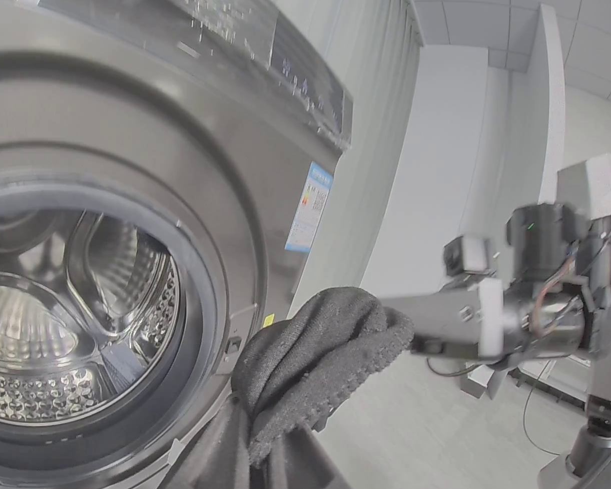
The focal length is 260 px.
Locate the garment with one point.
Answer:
(319,357)

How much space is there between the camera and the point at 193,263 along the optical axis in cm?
22.1

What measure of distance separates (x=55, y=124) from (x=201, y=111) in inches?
4.14

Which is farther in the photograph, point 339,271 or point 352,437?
point 339,271

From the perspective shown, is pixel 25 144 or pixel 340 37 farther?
pixel 340 37

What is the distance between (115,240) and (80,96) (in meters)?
0.39

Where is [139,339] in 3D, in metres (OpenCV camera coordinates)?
(-0.357, 0.210, 0.471)

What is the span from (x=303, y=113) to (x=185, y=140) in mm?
139

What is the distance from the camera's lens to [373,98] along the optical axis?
1.66 meters

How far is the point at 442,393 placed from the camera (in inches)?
54.30

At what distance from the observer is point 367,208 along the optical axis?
206.2 centimetres

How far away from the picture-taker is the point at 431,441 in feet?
2.94

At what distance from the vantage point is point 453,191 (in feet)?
7.54

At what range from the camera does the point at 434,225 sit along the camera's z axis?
2335mm

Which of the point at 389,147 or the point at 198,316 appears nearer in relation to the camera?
the point at 198,316

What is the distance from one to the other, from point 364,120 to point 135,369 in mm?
1754

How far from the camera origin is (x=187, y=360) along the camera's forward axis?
0.28 m

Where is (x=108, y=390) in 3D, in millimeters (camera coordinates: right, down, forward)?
(-371, 288, 366)
